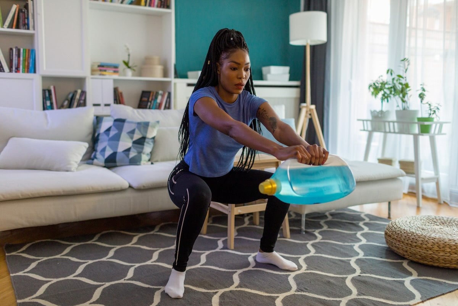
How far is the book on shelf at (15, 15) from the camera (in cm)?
370.7
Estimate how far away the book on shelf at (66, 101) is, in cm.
402.3
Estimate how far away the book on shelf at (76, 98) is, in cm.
401.2
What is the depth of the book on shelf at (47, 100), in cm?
393.9
